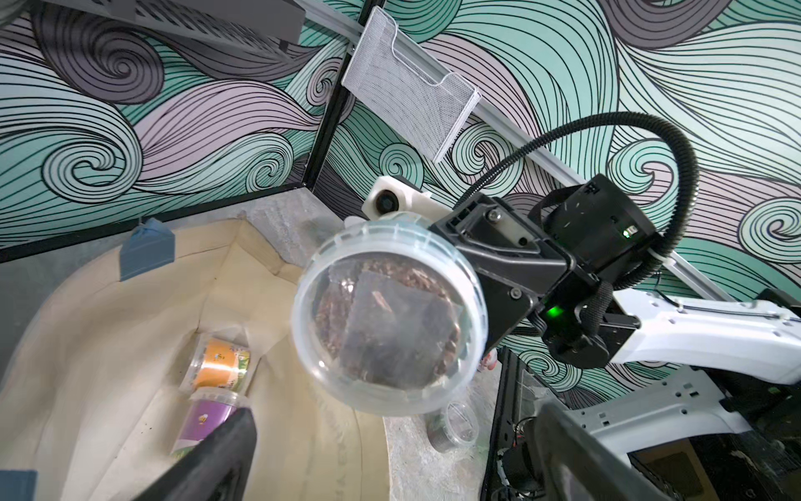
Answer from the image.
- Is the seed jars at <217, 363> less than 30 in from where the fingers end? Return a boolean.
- true
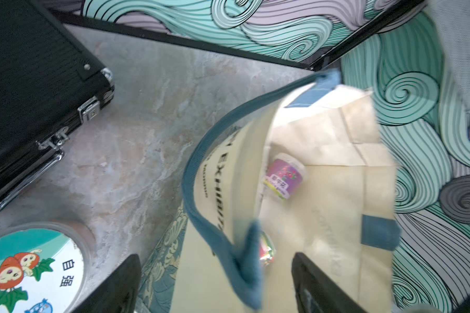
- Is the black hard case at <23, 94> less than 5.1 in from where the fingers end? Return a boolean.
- false
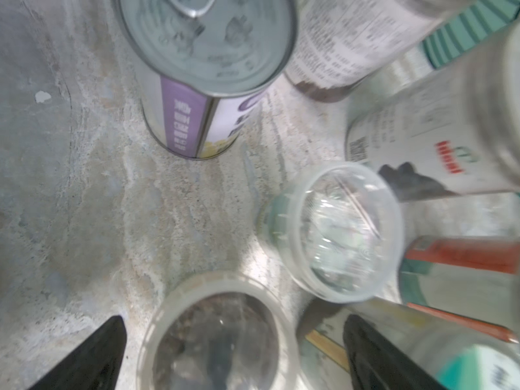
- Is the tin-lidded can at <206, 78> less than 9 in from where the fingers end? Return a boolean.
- true
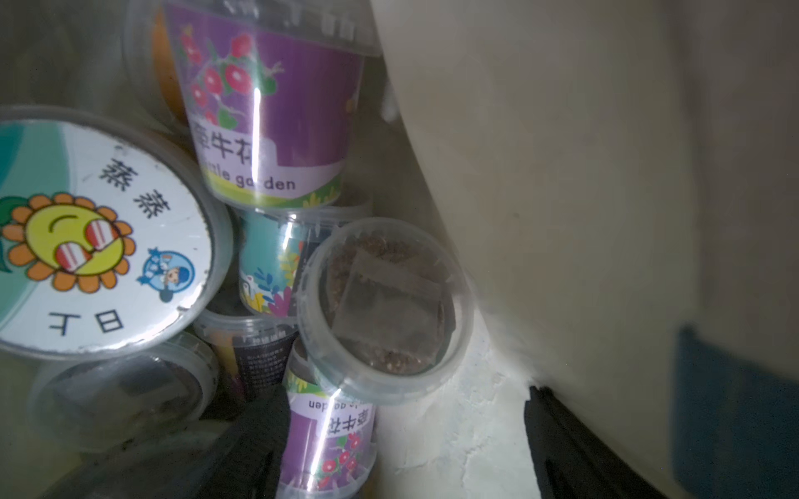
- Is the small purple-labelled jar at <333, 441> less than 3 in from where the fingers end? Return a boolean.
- true
